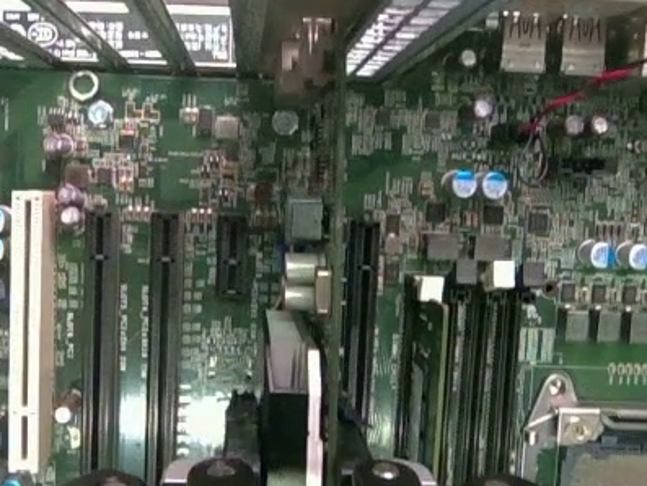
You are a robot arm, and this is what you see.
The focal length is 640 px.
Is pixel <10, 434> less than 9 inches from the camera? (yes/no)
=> yes
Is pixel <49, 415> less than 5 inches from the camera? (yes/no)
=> no
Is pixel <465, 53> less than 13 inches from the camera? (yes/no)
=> yes
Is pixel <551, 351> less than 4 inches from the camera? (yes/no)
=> no
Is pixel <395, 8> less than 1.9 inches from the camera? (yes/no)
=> no
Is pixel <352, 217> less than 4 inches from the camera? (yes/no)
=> no
